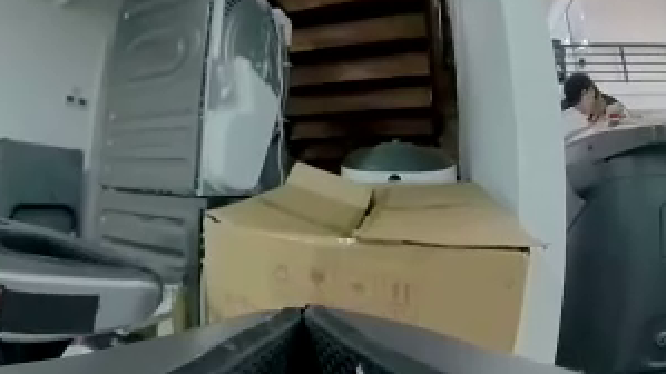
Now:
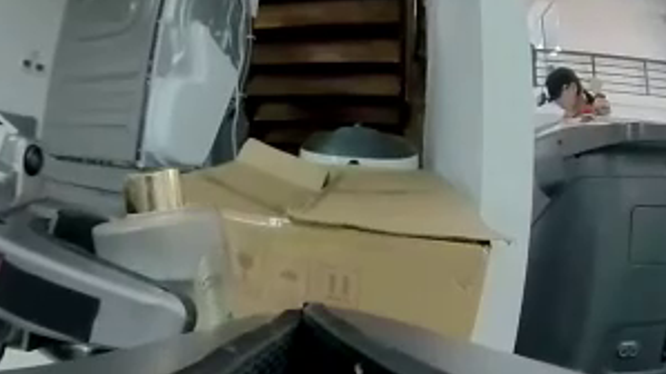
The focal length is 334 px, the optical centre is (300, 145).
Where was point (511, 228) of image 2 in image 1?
[547, 233]
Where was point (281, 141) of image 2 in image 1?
[318, 157]
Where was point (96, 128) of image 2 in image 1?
[155, 161]
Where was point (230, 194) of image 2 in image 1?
[288, 217]
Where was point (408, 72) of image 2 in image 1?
[438, 82]
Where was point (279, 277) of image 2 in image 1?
[349, 289]
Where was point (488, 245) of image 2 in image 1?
[528, 251]
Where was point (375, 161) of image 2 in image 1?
[415, 175]
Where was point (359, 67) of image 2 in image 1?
[390, 82]
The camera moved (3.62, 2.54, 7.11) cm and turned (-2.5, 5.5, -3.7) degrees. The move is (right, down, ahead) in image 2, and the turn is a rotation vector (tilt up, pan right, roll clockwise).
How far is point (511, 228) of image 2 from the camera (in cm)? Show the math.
In image 1: (547, 233)
Lens distortion: too large to triangulate
Estimated depth ~ 51.7 cm
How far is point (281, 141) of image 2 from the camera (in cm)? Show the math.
In image 1: (318, 157)
Lens distortion: small
With the camera's turn undone = (318, 157) rotated by (2.5, -5.5, 3.7) degrees = (286, 143)
Parallax in x = 286 - 281 = 5 px, too small to triangulate
Estimated depth ~ 272.9 cm
